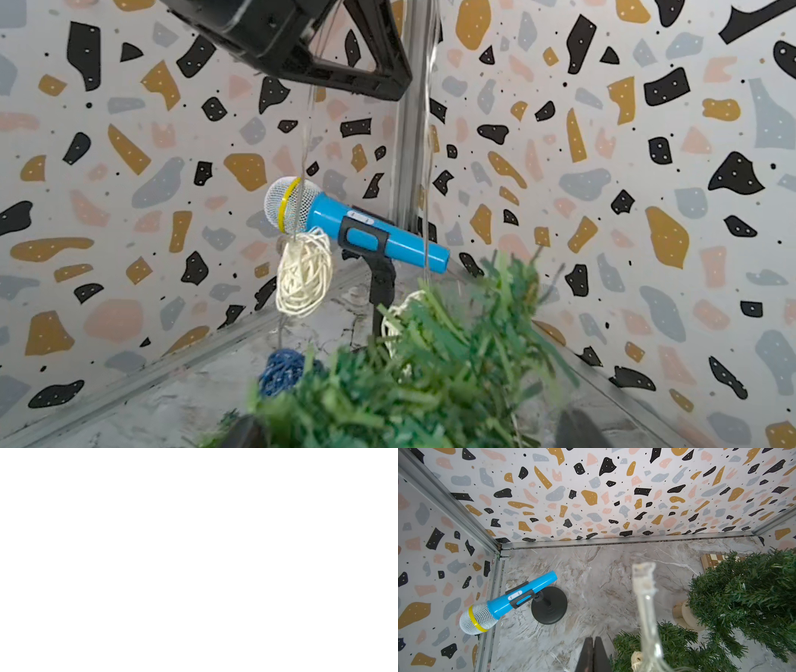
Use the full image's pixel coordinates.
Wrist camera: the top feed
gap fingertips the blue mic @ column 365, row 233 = 0.359 metres.
